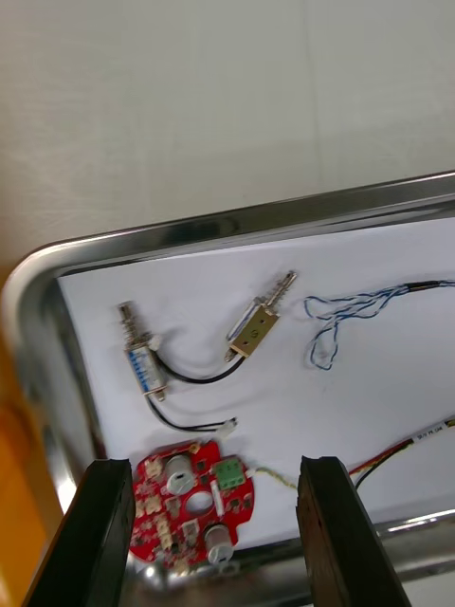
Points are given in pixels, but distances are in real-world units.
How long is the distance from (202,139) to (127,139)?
3.8 cm

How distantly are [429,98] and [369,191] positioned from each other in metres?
0.075

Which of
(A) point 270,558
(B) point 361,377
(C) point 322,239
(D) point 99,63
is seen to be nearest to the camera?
(D) point 99,63

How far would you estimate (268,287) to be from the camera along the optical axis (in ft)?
0.709

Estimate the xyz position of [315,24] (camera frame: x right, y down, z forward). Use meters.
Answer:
(0.049, -0.137, 0.187)

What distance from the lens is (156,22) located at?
17.9 cm

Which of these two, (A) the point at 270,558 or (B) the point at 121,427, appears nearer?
(B) the point at 121,427

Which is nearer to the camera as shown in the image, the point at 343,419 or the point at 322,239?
the point at 322,239

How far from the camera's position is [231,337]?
219mm

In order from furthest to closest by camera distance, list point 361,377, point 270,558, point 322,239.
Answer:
point 270,558 > point 361,377 > point 322,239

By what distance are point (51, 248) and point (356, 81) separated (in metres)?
0.178

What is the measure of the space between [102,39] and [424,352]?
25.4 centimetres

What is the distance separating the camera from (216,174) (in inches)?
7.83

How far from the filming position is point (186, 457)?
22.7 cm

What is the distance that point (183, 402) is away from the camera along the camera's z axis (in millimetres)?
227

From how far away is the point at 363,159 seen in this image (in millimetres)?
206

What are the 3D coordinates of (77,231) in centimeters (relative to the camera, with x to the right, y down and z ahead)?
(-7.5, -3.3, 19.8)

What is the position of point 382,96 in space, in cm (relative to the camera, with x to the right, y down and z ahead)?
(8.9, -10.7, 19.9)

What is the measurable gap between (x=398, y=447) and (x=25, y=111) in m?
0.302

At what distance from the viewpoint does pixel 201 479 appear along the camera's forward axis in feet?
0.770

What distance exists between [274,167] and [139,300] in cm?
10.4

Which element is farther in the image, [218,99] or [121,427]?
[121,427]

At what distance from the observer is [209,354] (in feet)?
0.726
